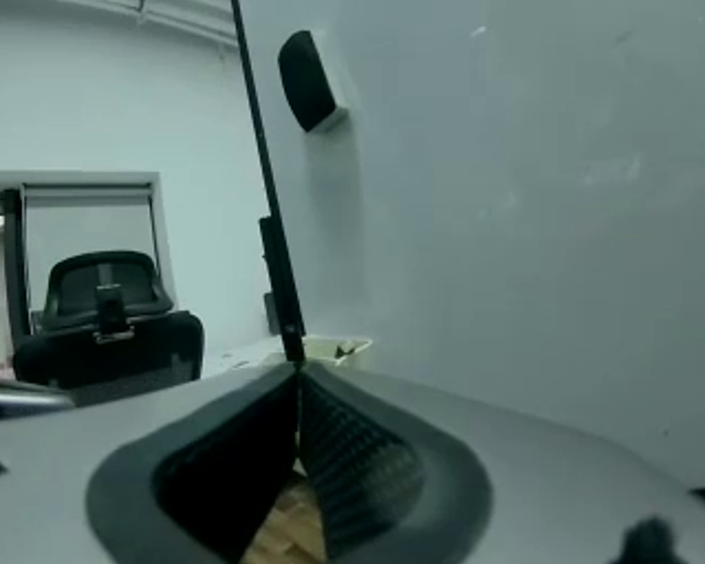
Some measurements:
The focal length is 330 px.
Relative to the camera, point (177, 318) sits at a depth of 87.6 centimeters.
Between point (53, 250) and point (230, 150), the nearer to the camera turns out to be point (53, 250).
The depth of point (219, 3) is 151.0 centimeters.
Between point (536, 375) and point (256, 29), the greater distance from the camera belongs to point (256, 29).
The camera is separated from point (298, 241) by 40.8 centimeters.
